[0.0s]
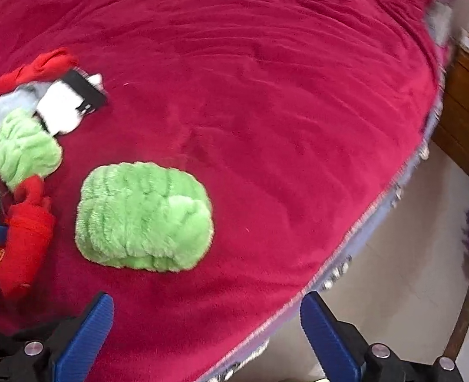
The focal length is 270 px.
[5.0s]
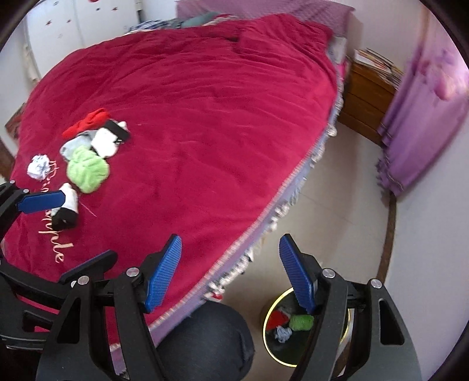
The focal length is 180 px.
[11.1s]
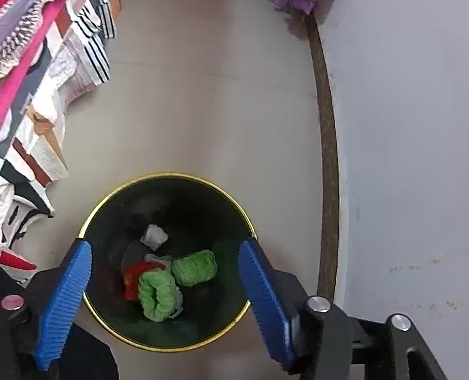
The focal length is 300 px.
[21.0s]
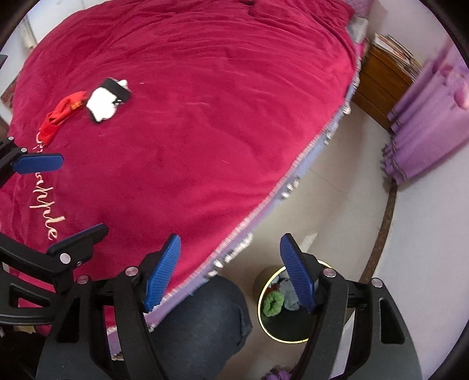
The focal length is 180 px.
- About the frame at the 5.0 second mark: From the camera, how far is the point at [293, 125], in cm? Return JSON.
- {"estimate_cm": 32.2}
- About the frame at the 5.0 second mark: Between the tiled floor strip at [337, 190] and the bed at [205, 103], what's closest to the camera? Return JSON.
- {"estimate": "bed"}
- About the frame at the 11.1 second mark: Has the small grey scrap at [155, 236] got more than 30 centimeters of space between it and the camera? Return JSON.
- {"estimate": true}
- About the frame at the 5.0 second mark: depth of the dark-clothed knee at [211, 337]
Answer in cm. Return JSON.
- {"estimate_cm": 17.8}
